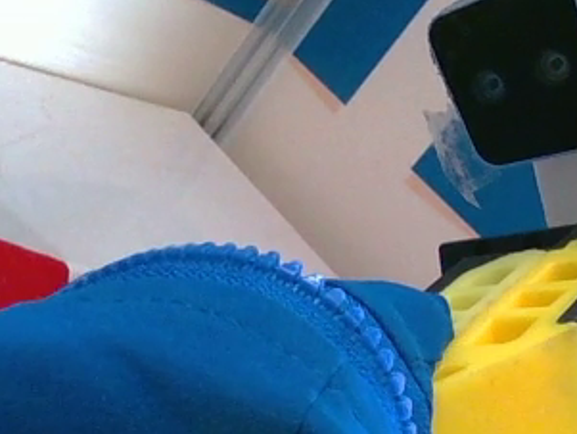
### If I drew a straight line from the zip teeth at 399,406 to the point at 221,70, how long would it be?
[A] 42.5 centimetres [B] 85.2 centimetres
B

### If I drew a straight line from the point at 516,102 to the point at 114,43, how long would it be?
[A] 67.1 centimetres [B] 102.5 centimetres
A

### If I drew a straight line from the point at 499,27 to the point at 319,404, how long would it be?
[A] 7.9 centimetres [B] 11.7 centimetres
B

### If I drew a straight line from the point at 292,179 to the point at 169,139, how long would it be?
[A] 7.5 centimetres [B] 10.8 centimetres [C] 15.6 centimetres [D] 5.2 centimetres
C

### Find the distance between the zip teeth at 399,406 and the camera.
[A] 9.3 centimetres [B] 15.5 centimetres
A

